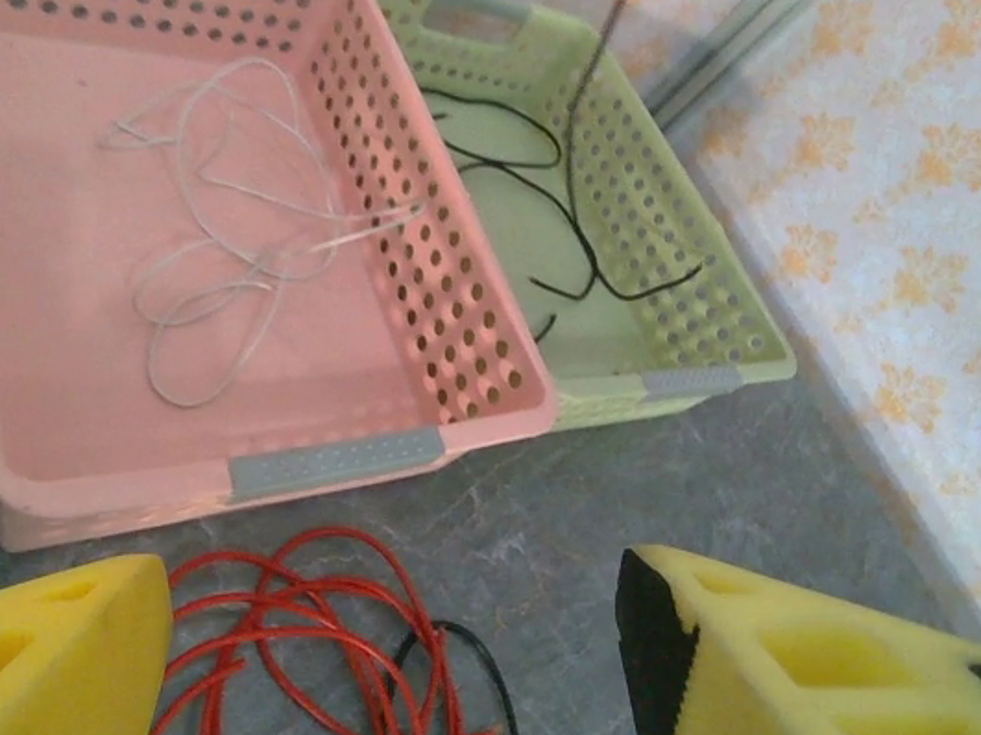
Q: Is the target, the green basket seen at (599,338), left or right of where the fingers are?
A: Measured against the claw, the green basket seen at (599,338) lies right.
Q: How far is the pink basket seen at (398,362) from the end of the gripper fingers? Roughly is fine.
A: The pink basket seen at (398,362) is located 282 mm from the end effector's fingertips.
Q: Tell me the distance from the viewpoint to the green basket seen at (599,338). Roughly is fine.
A: The camera is separated from the green basket seen at (599,338) by 470 mm.
